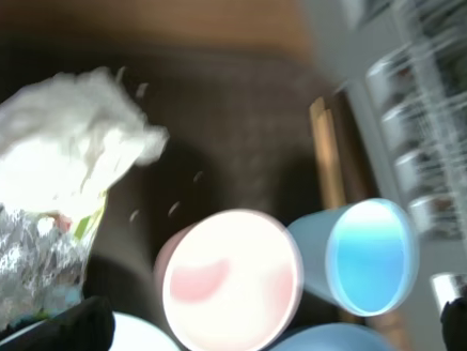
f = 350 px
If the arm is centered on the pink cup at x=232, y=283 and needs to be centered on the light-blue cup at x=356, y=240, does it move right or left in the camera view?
right
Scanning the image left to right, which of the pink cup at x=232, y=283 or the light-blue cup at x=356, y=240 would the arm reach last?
the light-blue cup
